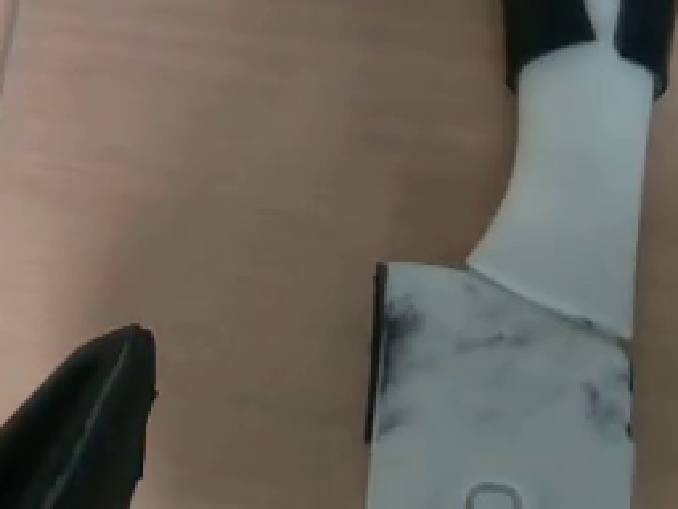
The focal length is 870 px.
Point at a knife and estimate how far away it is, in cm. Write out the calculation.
Location: (499, 396)
Edge pixels: (375, 355), (630, 379)
Size in the image = sqrt((630 - 375)**2 + (379 - 355)**2) = 256 px
Real size ~ 4.4 cm
Distance from the camera = focal length * real size / size in the image = 870 * 4.4 / 256 = 15.0 cm
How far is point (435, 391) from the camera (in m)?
0.147
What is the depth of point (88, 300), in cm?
16.2
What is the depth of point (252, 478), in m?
0.159
